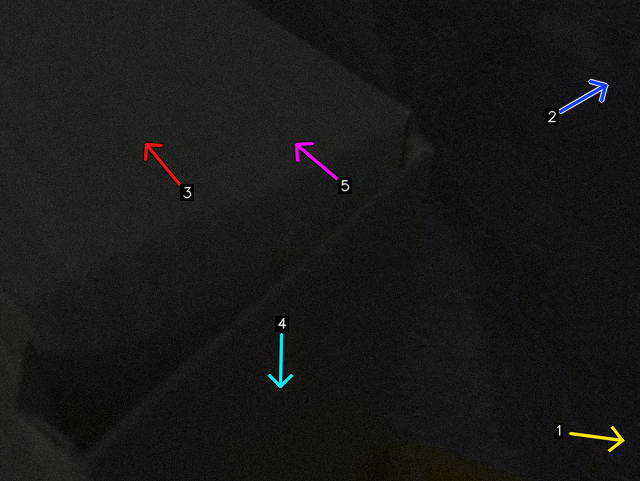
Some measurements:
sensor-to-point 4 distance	0.065 m
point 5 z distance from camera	0.063 m
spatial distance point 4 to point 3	0.025 m
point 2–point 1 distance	0.135 m
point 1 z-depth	0.232 m
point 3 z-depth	0.062 m
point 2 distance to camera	0.283 m
